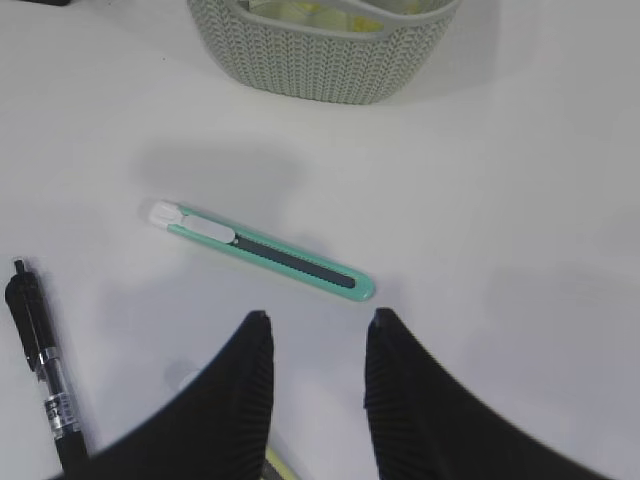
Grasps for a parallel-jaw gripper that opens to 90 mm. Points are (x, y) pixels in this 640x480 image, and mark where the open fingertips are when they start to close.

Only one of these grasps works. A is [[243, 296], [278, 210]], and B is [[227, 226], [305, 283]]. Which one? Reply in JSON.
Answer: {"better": "A", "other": "too_narrow"}

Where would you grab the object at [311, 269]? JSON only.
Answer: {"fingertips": [[249, 284], [275, 222]]}

